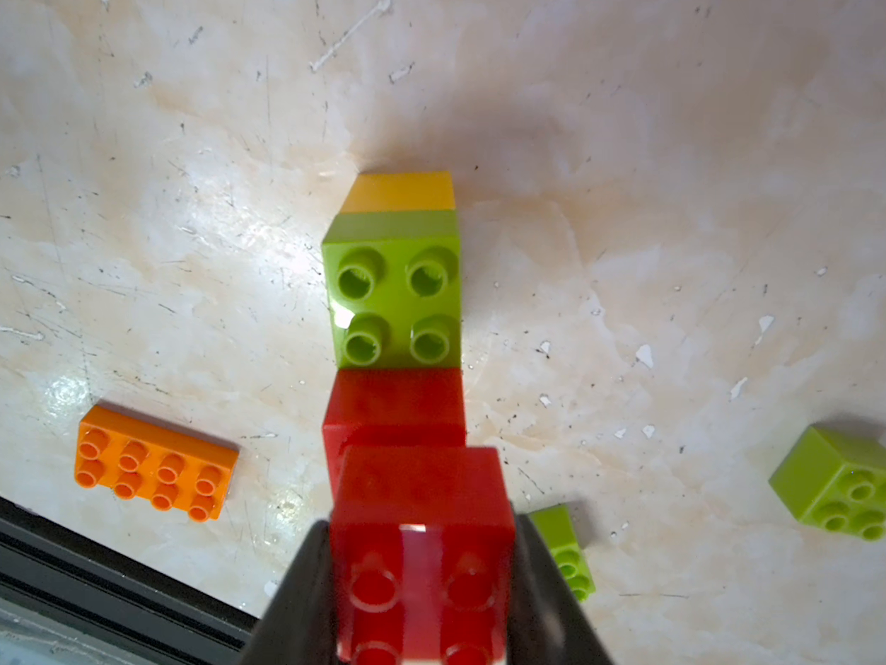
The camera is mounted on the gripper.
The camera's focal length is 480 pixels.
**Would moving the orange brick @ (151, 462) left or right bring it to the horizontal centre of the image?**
Right.

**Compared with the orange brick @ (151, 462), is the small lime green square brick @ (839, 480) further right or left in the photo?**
Right.

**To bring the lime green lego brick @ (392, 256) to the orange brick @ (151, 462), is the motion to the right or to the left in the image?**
Left.

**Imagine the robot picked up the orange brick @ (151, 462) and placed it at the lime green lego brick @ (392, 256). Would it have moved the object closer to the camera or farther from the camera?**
Closer.

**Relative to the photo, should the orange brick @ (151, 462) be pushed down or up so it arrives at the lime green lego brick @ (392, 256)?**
Up.

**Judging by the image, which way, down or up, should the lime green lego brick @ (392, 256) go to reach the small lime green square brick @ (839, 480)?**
Down.

